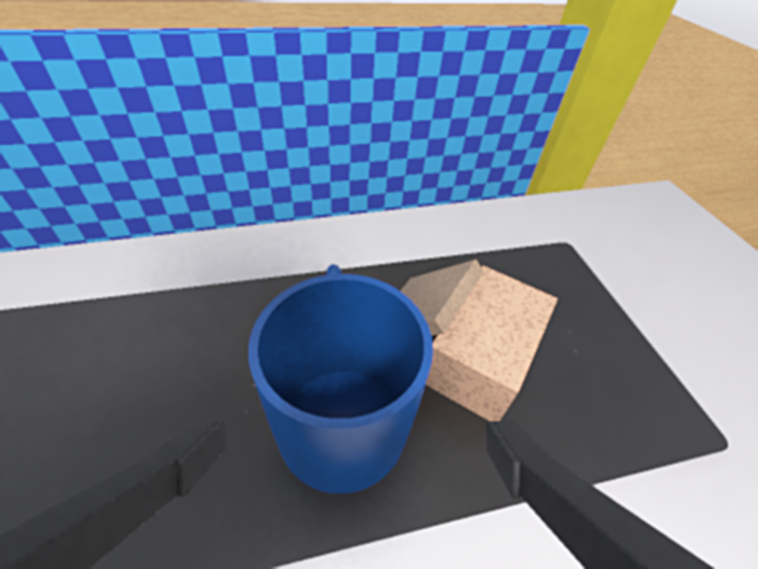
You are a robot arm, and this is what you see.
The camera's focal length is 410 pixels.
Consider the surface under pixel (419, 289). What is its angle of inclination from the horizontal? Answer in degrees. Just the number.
46
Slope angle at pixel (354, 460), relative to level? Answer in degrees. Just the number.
89
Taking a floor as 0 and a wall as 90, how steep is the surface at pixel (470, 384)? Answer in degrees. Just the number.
90
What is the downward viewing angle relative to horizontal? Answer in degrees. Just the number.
47
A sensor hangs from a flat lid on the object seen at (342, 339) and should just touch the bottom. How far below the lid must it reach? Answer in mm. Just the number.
106
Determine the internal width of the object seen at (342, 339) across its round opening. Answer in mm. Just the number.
89
